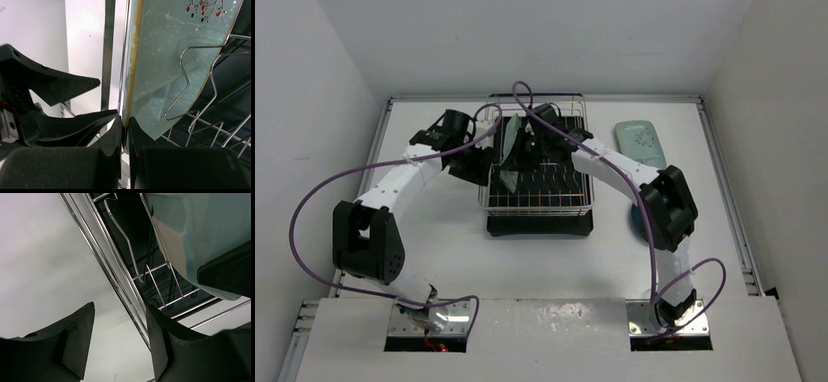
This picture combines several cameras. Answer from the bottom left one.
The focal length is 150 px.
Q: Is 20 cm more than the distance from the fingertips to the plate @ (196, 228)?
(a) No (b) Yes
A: (b)
